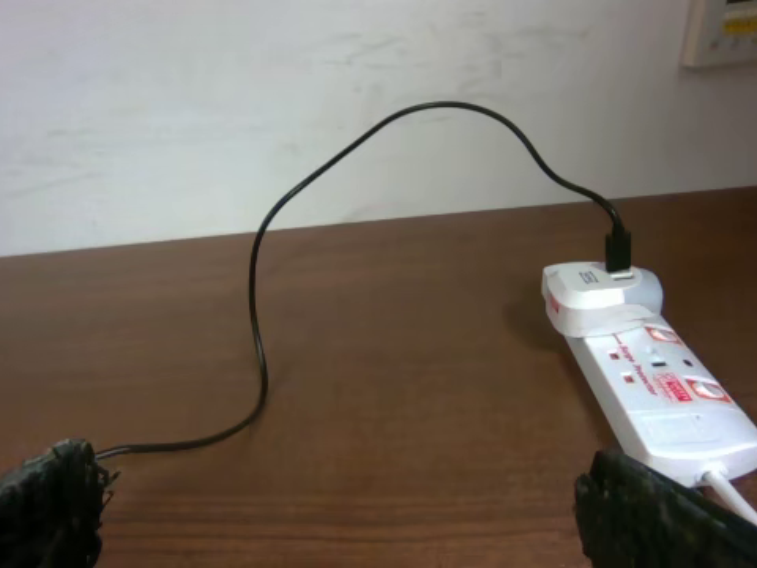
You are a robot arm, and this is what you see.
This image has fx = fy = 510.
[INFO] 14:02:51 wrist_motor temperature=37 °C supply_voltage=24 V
1. What's the forward offset of the socket at (648, 371) from the fingertips along the tool axis?
19 cm
2. How far should the hand move laterally to line up with the socket at (648, 371)?
19 cm to the right
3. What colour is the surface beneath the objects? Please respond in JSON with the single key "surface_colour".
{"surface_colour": "brown"}
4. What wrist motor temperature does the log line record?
The log line records a wrist motor temperature of 37 °C.
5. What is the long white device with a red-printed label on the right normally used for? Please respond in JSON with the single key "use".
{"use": "supplying mains power to several electrical devices"}
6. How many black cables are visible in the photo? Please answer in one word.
One
